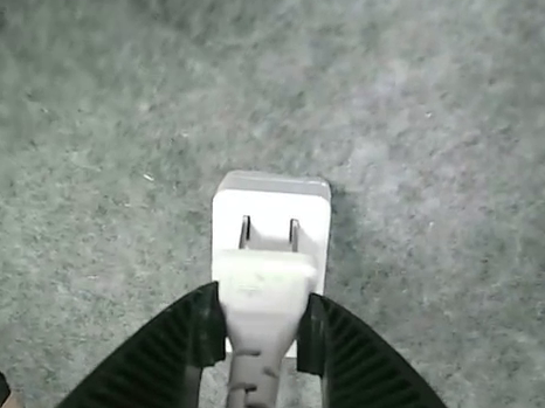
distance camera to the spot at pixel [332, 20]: 111 mm.
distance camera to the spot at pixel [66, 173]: 143 mm.
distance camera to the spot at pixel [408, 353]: 156 mm.
